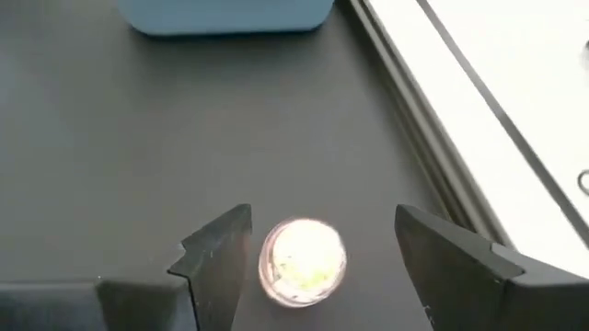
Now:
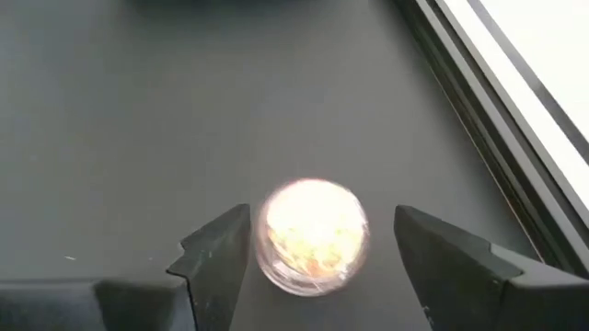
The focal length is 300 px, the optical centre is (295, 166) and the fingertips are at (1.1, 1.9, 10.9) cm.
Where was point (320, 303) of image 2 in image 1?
[310, 313]
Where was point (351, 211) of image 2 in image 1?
[333, 243]
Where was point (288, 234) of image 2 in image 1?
[286, 260]
